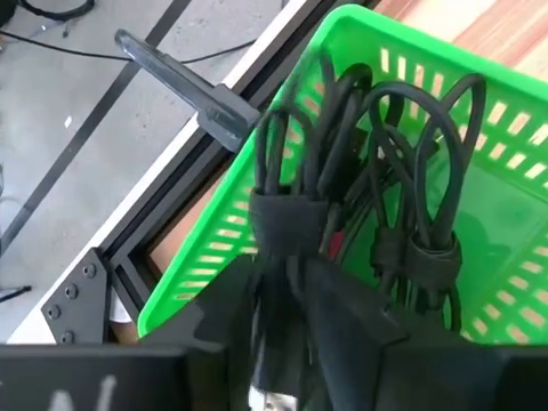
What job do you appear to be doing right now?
I seem to be handling a strapped bundle of black cables at a basket.
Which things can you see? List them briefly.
Green basket, black cable bundles, dark gripper, black frame, bolted plate, wood-grain surface, grey floor
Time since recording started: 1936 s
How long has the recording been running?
1936 s
farther from camera: the green basket seen at (520, 148) than pixel (82, 97)?
no
Is pixel (106, 168) farther from the camera than pixel (131, 328), or is it the other way around?
pixel (106, 168)
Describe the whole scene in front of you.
A bright green plastic basket with slotted sides sits on a wood-grain surface and holds bundles of black cables, with my dark gripper at the bottom of the view. Beside it runs a black frame along the edge of the surface, with a bolted plate and a dark handle-like part. A grey floor with a dark line and some loose cable is visible beyond.
